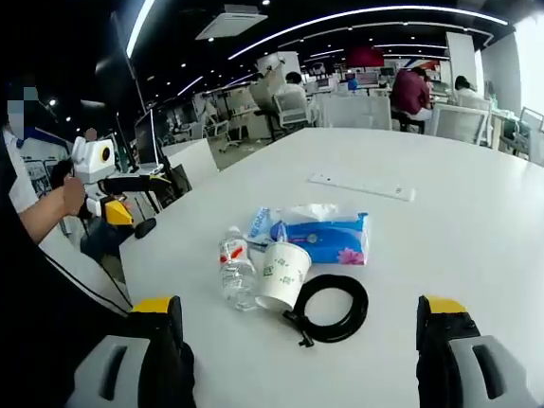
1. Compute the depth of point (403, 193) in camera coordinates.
roughly 16.8 inches
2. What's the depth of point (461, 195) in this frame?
roughly 13.7 inches
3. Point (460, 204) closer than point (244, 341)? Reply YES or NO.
NO
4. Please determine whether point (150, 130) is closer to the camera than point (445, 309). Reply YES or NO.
NO
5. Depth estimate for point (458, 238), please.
roughly 10.3 inches
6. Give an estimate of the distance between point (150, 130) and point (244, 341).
roughly 34.1 inches
